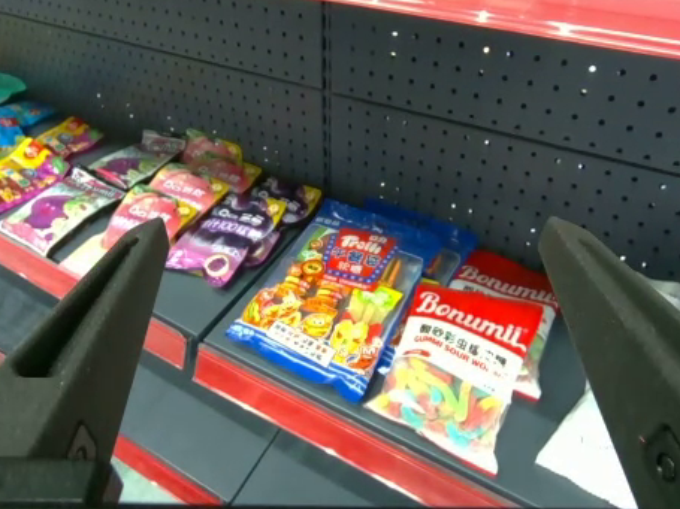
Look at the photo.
Input: Between the spot at [51, 17] and the spot at [464, 123], what's the distance? (in inches)
Output: 27.8
Input: Range to the spot at [96, 242]? (in inches)
Output: 25.4
Input: Could you check which is nearer to the camera, the spot at [464, 123] or the spot at [523, 466]?
Output: spot at [523, 466]
Input: Work out how far the spot at [467, 270] is from the camera's viewpoint. (in inches)
Output: 24.3
Input: Checking: how far is the spot at [525, 99] from my camera right now? (in inches)
Output: 20.5
Input: So how far away from us is the spot at [377, 394] in this picture? (in inches)
Output: 19.0
